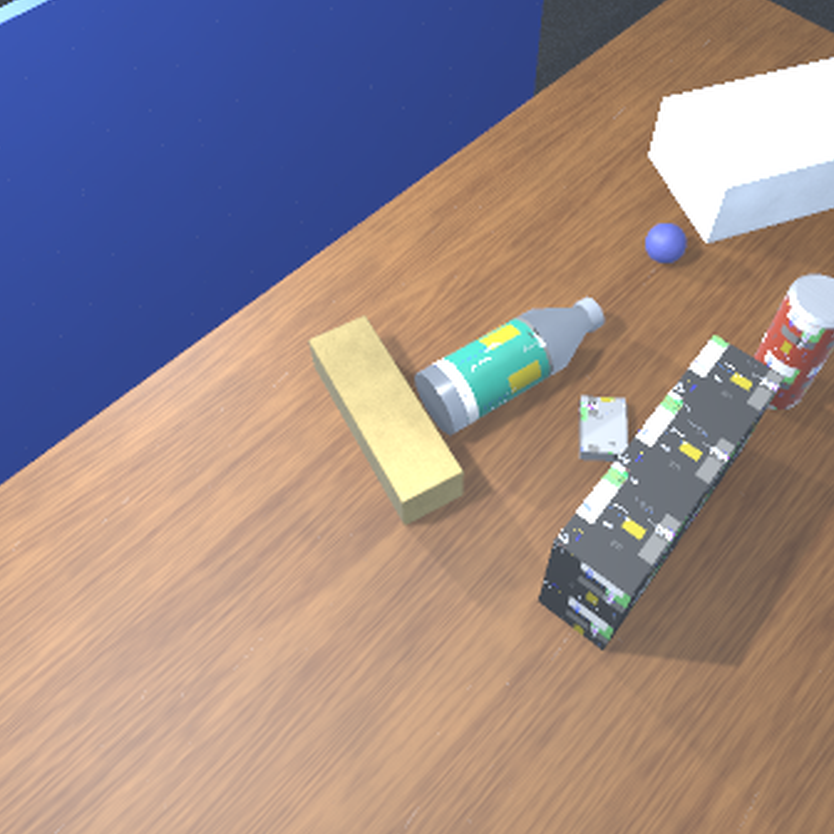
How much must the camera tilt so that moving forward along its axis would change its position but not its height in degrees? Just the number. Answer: 61
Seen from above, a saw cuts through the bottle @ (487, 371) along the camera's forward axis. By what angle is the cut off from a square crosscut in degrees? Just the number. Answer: 33
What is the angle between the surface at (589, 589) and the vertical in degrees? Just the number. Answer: 0
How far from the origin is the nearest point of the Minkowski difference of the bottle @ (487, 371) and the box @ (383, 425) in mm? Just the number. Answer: 11
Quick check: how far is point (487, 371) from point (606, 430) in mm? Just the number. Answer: 116
